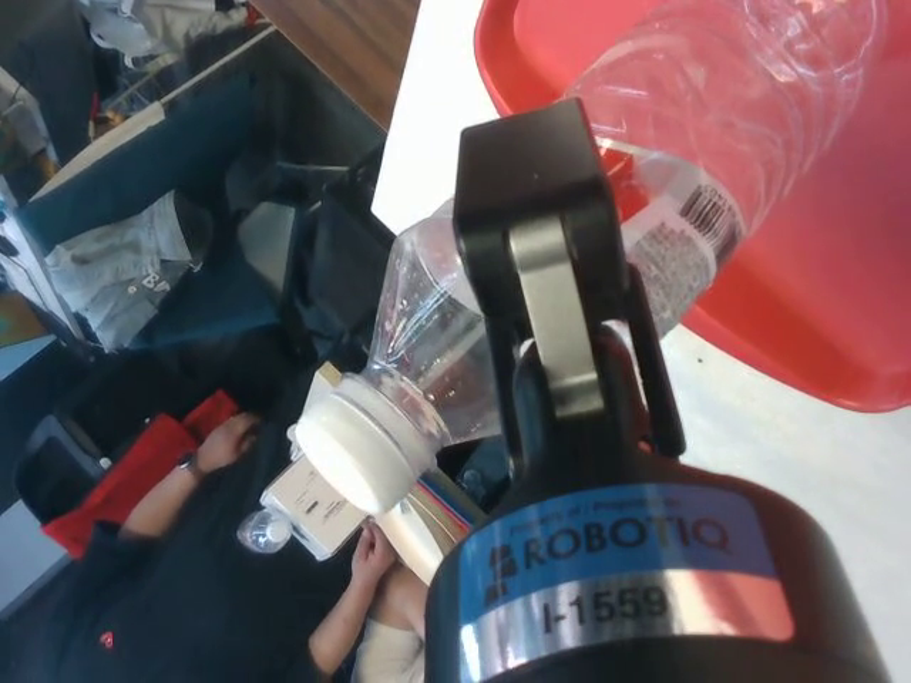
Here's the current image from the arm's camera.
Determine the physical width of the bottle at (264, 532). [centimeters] Approx. 8 cm
